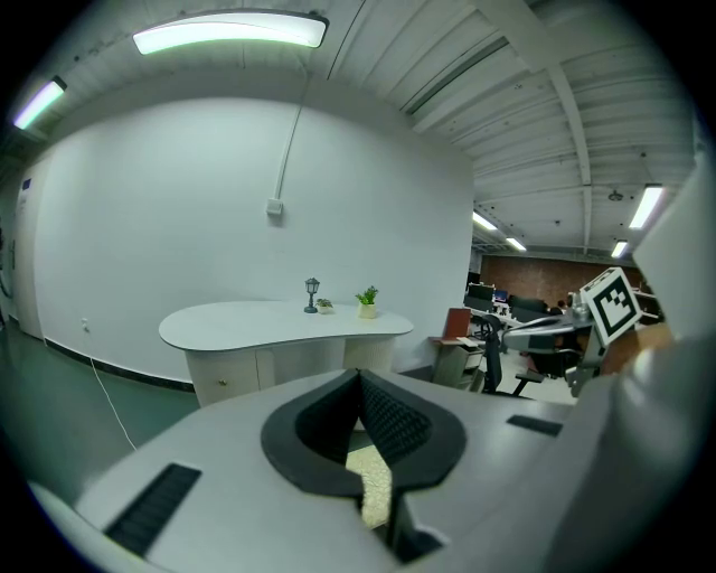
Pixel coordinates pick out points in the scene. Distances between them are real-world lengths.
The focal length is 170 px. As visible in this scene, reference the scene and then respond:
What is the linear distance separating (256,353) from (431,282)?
153.9cm

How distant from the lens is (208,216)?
31.12 inches

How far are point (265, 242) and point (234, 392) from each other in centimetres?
83.9

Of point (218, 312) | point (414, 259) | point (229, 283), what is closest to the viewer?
point (218, 312)

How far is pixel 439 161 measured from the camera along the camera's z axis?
1459mm

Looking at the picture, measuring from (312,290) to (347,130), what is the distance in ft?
4.173

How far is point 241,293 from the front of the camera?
37.16 inches

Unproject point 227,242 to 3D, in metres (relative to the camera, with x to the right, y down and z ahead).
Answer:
(-0.806, -0.275, 0.868)

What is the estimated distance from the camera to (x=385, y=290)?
1380mm

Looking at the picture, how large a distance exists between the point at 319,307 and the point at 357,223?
2.233 ft

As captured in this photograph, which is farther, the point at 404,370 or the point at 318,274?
the point at 404,370

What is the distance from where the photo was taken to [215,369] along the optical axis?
46.7 cm

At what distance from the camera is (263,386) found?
0.619 m

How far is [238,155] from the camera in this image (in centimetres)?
79.1

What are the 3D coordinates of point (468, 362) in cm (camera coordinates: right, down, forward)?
(105.3, 72.6, 138.9)

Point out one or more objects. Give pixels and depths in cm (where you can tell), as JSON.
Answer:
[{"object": "cushion", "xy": [376, 492]}, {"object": "table", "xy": [286, 325], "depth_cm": 70.9}]

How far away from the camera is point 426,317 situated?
1.637 meters

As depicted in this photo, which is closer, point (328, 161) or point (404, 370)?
point (328, 161)
